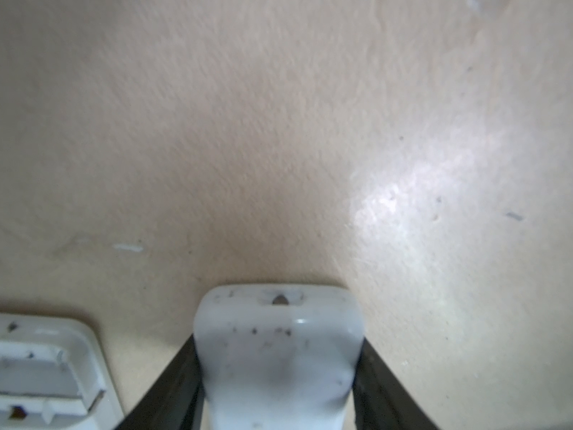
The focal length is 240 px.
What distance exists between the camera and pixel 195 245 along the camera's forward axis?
2.81 inches

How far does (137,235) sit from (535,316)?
0.449 feet

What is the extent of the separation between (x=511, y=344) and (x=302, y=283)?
86 mm

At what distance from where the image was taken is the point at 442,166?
65 mm

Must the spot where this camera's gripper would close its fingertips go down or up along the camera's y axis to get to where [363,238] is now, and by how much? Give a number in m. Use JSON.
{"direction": "up", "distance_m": 0.042}

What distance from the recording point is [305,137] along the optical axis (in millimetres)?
60

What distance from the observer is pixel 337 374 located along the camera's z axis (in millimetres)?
72

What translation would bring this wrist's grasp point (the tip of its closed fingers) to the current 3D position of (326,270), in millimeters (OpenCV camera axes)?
(17, -32, -19)

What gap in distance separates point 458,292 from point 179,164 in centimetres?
9.6

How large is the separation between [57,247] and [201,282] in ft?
0.144

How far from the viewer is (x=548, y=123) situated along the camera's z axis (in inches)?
2.41

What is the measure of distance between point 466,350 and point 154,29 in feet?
0.455

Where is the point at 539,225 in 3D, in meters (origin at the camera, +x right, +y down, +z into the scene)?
(0.074, 0.003, 0.074)

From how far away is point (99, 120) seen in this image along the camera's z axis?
0.057 m

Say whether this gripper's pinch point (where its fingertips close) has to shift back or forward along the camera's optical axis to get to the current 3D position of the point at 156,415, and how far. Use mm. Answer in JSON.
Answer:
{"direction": "back", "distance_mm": 36}

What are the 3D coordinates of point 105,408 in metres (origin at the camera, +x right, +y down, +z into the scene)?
(-0.071, 0.071, 0.094)

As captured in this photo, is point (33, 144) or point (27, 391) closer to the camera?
point (33, 144)

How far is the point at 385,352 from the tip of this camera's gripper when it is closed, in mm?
43

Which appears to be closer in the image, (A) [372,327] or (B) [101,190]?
(B) [101,190]

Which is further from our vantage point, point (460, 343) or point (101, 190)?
point (460, 343)

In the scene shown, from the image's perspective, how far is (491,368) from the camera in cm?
10.3

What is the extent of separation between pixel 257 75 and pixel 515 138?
66 millimetres

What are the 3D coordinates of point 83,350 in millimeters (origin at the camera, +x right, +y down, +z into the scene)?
(-69, 43, 80)

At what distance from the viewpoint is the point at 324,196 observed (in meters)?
0.067

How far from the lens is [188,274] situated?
7.6cm
